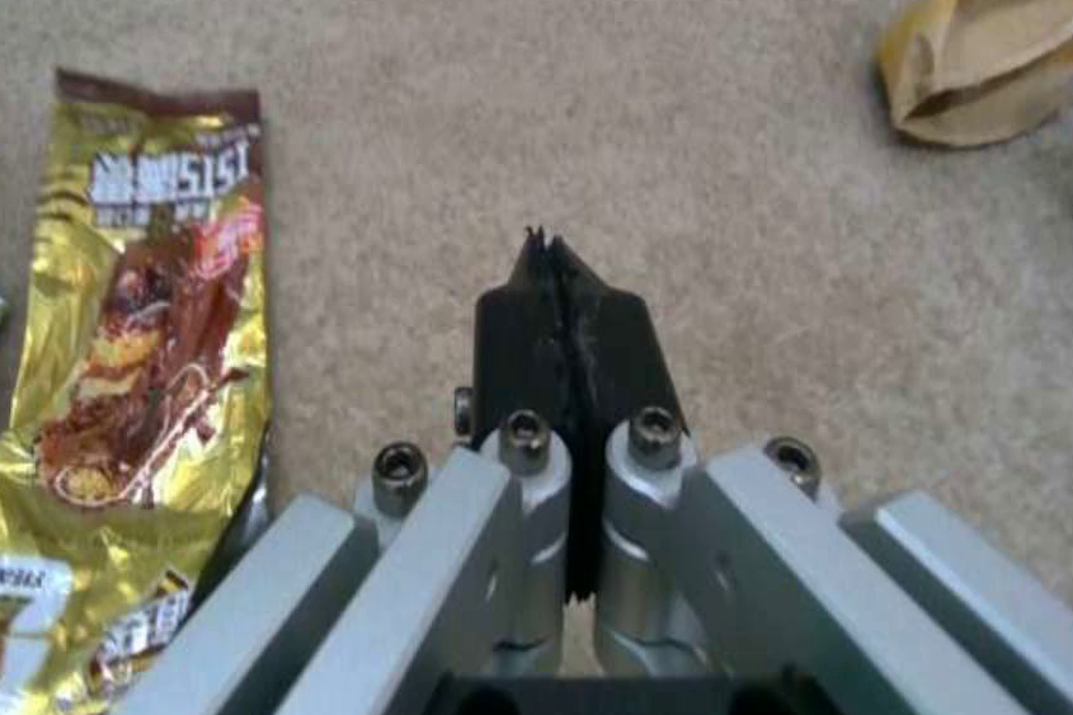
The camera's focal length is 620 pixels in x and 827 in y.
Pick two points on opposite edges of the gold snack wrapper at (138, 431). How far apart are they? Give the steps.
Actual size ≈ 7.2 cm
Opposite edges: (15, 392), (254, 468)
Apparent size = sqrt((254 - 15)^2 + (468 - 392)^2) = 251 px
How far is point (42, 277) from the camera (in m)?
0.20
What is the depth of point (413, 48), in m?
0.29
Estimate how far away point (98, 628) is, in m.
0.14
